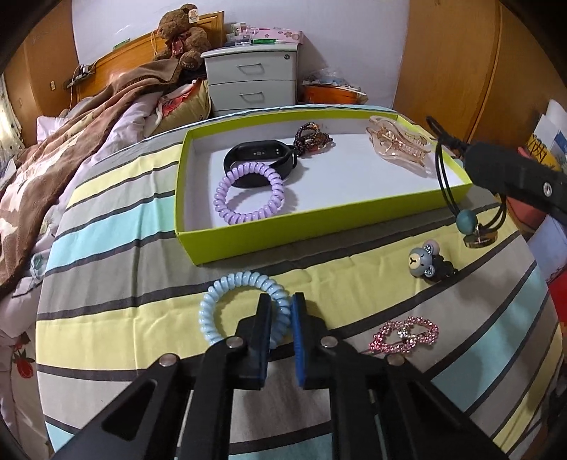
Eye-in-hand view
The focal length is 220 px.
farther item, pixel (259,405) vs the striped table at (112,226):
striped table at (112,226)
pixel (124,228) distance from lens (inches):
6.3
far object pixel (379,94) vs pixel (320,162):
pixel (379,94)
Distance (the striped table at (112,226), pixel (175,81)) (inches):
36.3
